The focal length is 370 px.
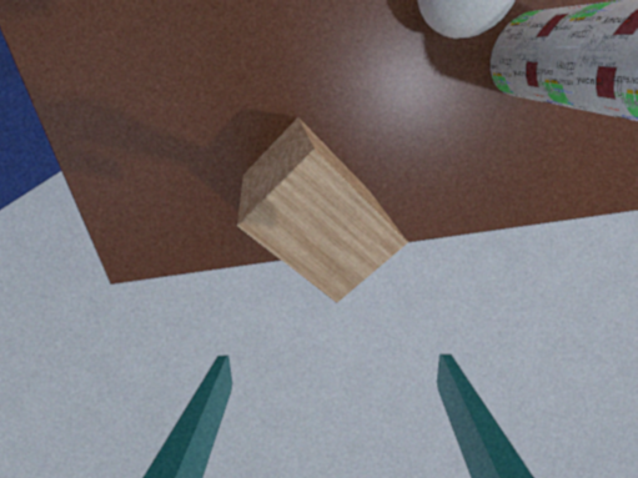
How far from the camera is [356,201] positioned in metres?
0.198

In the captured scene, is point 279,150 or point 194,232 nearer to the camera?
point 279,150

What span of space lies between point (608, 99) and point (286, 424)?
176.6cm

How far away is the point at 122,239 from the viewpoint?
0.925 feet

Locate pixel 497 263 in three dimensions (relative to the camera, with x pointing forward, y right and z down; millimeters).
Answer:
(1394, 680, 95)

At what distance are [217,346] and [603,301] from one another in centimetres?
162.7

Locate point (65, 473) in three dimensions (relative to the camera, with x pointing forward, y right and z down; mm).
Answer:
(1601, -1114, 1031)

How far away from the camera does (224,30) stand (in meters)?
0.228

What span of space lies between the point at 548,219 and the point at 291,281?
1.027 metres

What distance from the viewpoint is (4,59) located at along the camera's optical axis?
557mm

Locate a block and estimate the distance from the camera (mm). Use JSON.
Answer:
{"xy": [316, 214], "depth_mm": 198}

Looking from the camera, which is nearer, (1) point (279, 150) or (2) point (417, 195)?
(1) point (279, 150)

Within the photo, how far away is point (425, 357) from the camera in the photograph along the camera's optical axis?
1581 millimetres

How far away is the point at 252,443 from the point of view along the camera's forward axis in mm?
1688

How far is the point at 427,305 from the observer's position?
144.1 cm

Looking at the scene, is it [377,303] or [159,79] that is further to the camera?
[377,303]

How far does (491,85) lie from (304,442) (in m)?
1.835

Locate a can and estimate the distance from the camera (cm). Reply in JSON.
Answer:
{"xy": [572, 58], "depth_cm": 18.7}

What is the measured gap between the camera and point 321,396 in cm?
160.2
